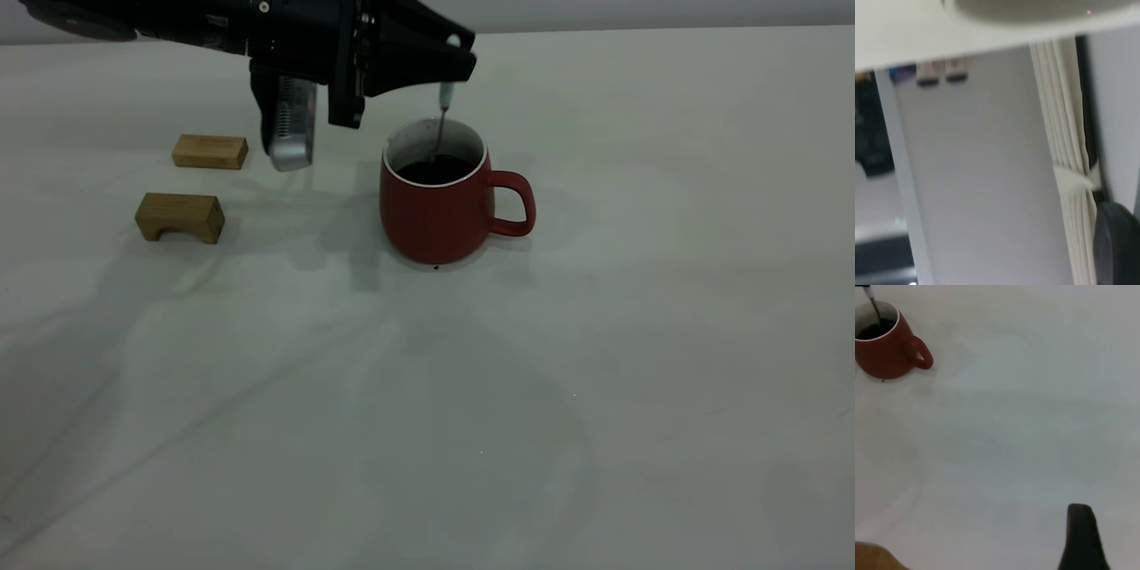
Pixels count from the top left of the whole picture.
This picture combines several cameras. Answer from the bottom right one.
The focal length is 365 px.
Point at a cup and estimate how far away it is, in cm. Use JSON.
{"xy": [885, 350], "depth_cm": 52.5}
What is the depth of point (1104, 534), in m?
0.455
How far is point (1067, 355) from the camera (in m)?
0.592
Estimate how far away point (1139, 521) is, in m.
0.462
